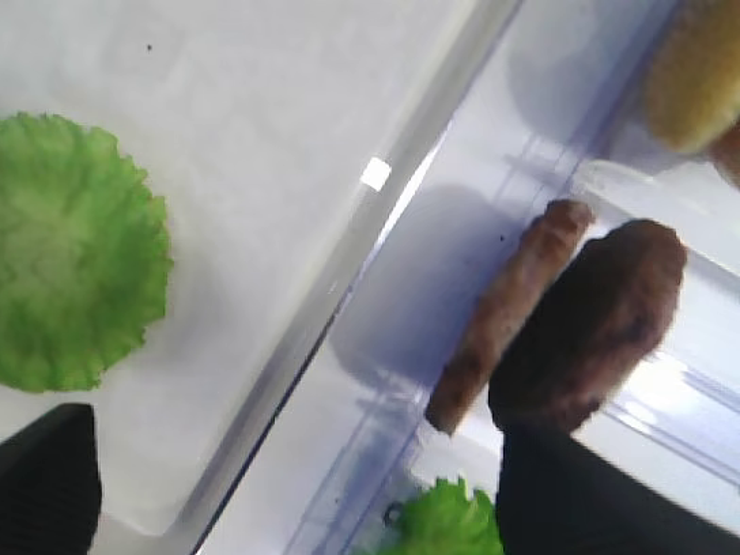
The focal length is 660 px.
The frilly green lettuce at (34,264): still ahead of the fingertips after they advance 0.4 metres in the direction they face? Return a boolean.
False
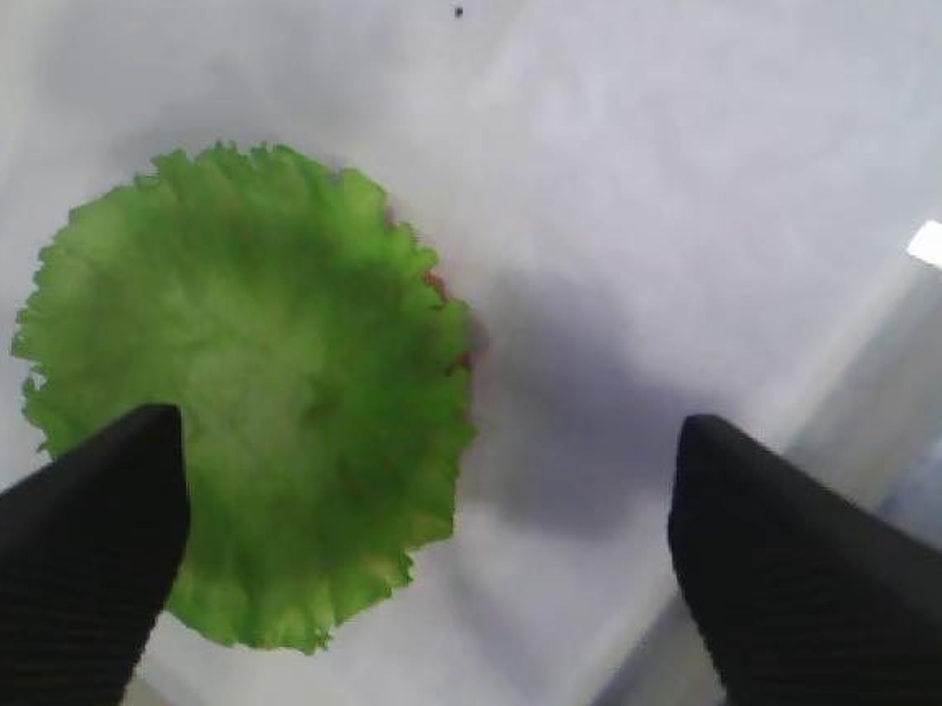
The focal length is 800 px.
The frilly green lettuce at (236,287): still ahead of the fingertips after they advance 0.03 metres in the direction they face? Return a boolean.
True
